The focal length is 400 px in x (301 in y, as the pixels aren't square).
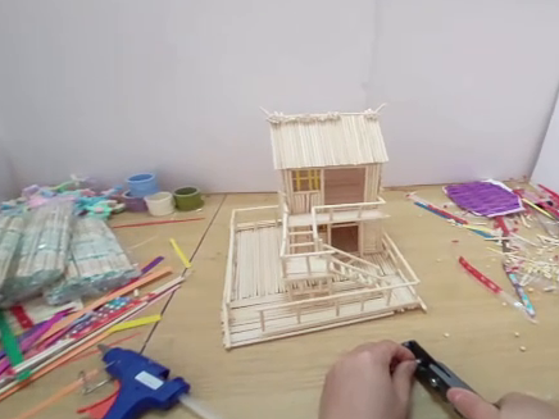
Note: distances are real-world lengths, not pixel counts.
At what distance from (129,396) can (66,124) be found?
62.4cm

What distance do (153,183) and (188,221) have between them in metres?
0.12

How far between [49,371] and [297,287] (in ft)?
0.85

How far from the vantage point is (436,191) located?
0.80 metres

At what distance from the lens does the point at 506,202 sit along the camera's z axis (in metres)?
0.72

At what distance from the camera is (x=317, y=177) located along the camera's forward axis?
0.55 meters

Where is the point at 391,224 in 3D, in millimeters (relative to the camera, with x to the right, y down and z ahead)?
(201, 37, 705)

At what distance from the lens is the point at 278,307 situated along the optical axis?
0.51 meters

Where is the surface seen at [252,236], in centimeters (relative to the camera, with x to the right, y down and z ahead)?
(-3.8, 5.3, 69.0)

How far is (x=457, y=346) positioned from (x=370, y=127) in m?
0.37

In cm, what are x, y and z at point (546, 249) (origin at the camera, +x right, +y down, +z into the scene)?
(42.4, 8.9, 58.5)

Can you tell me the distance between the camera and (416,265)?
1.917 feet

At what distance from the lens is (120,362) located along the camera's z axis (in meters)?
0.48

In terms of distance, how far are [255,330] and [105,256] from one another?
287mm

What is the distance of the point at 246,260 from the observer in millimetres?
635

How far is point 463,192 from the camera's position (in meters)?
0.78

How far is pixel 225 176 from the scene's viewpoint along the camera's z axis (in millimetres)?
854
